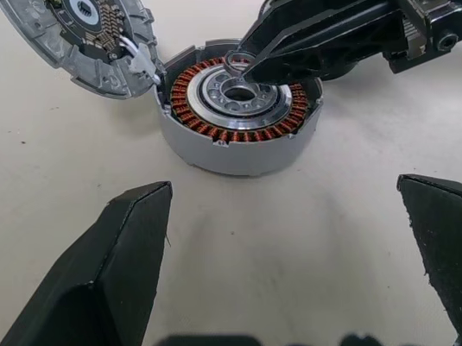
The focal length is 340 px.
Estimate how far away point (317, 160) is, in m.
0.182
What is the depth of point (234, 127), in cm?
16.2
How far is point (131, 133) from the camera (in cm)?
18.2
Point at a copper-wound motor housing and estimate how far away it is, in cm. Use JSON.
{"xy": [234, 127], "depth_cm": 16.2}
